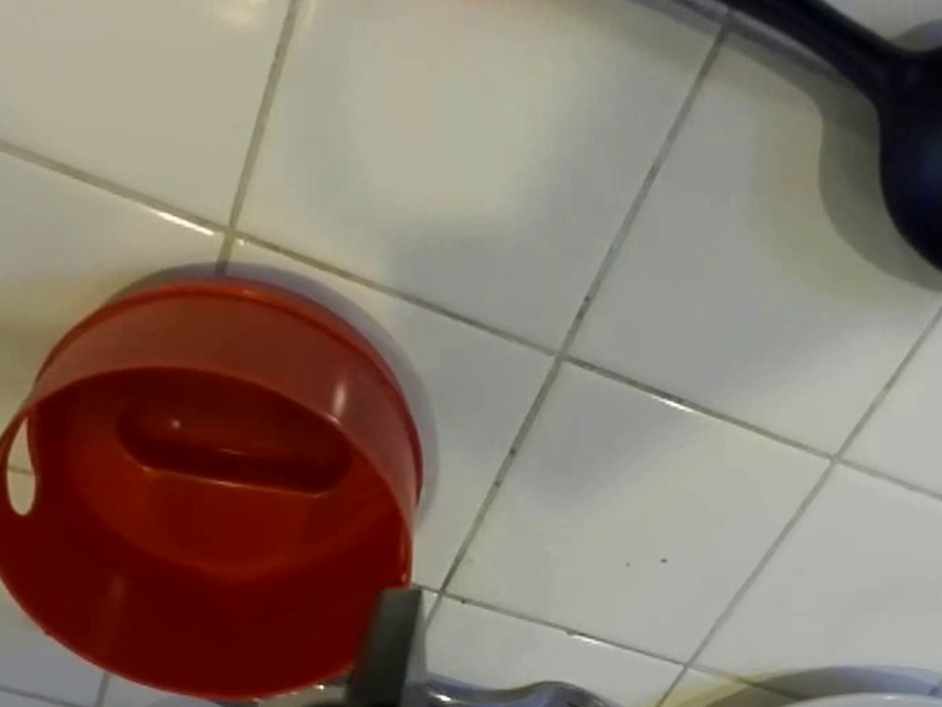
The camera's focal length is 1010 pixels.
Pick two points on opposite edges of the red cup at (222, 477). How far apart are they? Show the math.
Physical span ≈ 13.1 cm
Opposite edges: (109, 671), (322, 307)
Span in the image = √((322 - 109)² + (671 - 307)²) = 422 px
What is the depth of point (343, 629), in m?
0.333
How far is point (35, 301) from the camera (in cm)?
31.8
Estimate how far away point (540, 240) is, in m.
0.314
